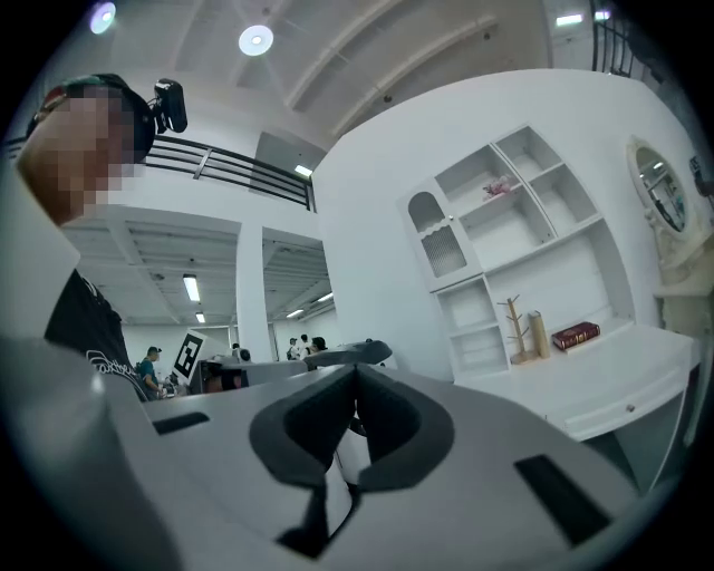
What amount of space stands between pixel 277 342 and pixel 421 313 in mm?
6262

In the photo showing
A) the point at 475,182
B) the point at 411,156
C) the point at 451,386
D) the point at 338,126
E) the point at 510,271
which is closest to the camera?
the point at 451,386

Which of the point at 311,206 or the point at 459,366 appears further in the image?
the point at 311,206

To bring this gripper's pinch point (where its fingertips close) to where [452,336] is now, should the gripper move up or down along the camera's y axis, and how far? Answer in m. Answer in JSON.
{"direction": "down", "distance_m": 0.224}

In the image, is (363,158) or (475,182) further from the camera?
(363,158)

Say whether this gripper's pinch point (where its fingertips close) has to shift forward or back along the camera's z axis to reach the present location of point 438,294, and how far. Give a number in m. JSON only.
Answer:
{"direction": "forward", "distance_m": 0.771}

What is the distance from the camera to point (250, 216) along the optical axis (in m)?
1.483

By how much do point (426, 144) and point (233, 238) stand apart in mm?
2446

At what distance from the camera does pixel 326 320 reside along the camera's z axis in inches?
223.70

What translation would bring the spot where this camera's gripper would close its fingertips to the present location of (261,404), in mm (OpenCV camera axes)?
(-34, -1, -49)

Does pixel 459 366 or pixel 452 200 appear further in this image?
pixel 452 200

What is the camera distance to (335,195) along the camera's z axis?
1.957 m

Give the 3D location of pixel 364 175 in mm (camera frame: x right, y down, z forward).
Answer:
(77, -1147, 1621)

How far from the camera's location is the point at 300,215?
6.489ft

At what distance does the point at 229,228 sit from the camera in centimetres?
140.2

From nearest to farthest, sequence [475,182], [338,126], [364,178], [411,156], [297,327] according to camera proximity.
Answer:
[475,182] → [411,156] → [364,178] → [338,126] → [297,327]

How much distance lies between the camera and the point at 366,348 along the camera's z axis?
92.1cm

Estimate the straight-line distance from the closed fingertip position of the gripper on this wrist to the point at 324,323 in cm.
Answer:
594.6

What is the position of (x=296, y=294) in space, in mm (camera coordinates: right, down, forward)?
(-1639, 328, 4375)

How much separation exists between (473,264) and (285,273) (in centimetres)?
306.0

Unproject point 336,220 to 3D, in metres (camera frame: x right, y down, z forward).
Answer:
(-0.244, -0.738, 1.907)

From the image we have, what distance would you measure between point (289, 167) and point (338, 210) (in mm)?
2691

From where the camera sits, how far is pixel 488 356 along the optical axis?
80.7cm

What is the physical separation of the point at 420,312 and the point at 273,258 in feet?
7.515

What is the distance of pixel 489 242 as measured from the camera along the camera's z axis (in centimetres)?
85.1

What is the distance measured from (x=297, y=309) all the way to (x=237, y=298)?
15.101ft

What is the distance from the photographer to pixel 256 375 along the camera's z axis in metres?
0.153
